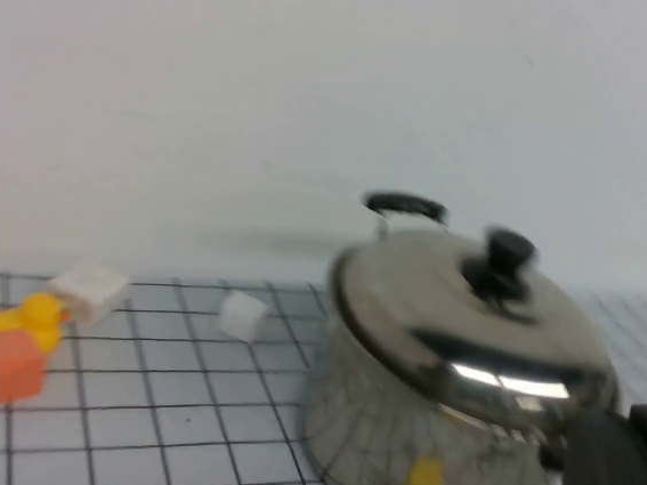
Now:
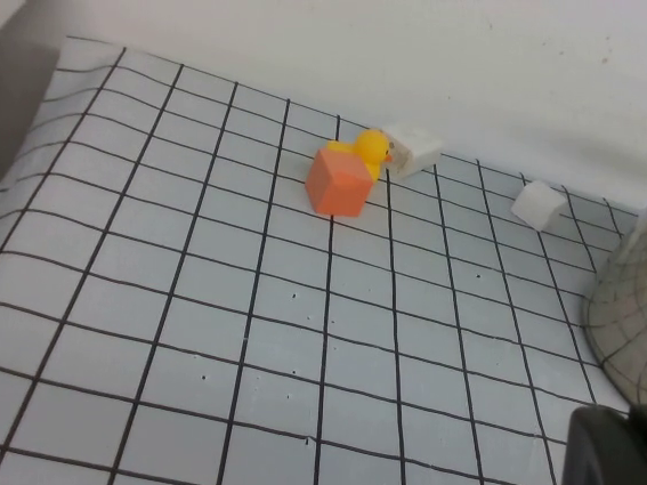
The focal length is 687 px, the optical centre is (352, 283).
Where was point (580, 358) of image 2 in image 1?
[302, 479]
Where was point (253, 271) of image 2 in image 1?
out of view
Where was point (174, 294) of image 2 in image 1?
out of view
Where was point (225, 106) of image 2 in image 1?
out of view
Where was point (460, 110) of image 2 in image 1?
[143, 237]
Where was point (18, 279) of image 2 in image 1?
out of view
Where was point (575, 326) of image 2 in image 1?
[295, 442]
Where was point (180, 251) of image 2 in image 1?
out of view
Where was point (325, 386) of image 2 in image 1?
out of view
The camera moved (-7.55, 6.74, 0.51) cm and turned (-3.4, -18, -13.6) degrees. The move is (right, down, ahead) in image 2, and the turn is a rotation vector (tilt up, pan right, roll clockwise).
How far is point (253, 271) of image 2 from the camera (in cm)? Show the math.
Match in image 1: out of view, so can't triangulate
Depth ≈ 46.5 cm
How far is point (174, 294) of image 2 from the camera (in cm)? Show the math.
Match in image 1: out of view, so can't triangulate
Depth ≈ 42.2 cm
